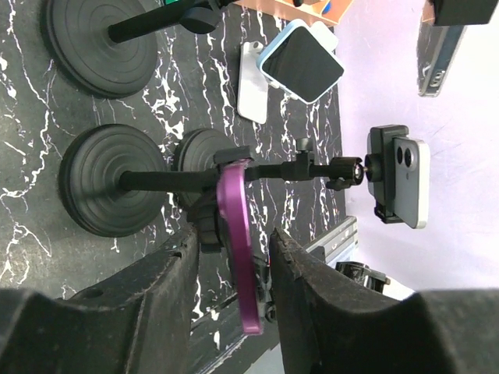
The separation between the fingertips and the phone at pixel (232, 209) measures 0.026 metres.
